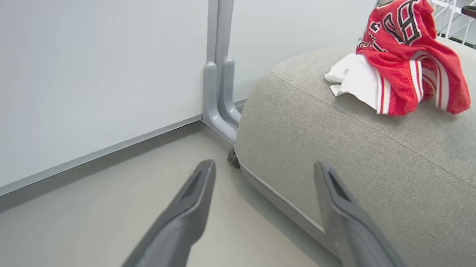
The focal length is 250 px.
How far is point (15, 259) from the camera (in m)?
0.426
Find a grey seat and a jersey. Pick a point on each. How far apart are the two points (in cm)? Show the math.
Grey seat: at (456, 178), depth ≈ 31.9 cm
Jersey: at (416, 63), depth ≈ 34.3 cm
Offset across the image ≈ 16.6 cm
Depth offset = 34.3 - 31.9 = 2.4 cm
Distance = √(offset across the image² + depth offset²) = √(16.6² + 2.4²) = 16.8 cm
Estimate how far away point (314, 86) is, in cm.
42.7
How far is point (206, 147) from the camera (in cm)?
74.9
